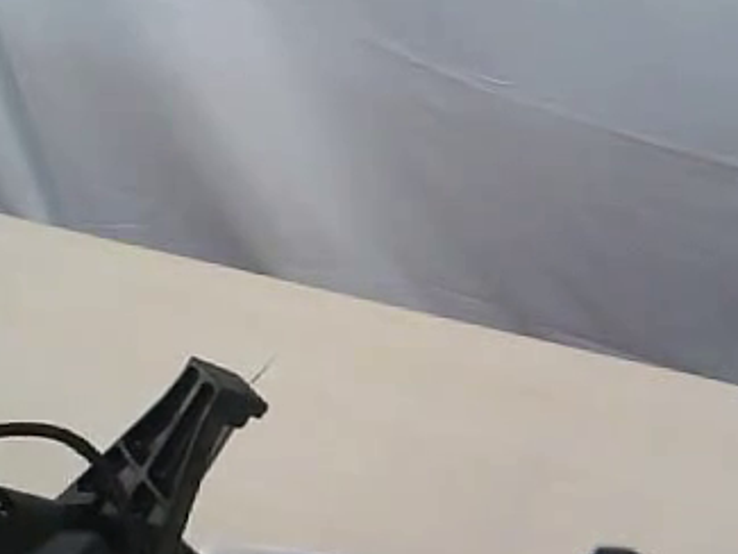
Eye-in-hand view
Comparing pixel (475, 1) and pixel (212, 303), the more distant object is pixel (475, 1).
Taking depth into account, pixel (212, 303) and pixel (262, 264) are 0.480 metres apart.
From where the picture was taken, pixel (42, 66) is about 1.076 metres away.
As for pixel (262, 264) and pixel (319, 309), the farther away is pixel (262, 264).
Between pixel (30, 452) and pixel (716, 296), the lens is nearest to pixel (30, 452).
The 3D distance between pixel (319, 309) and pixel (42, 66) comes to 0.548 metres.
From pixel (30, 452) to pixel (475, 1) it is 0.461 metres.
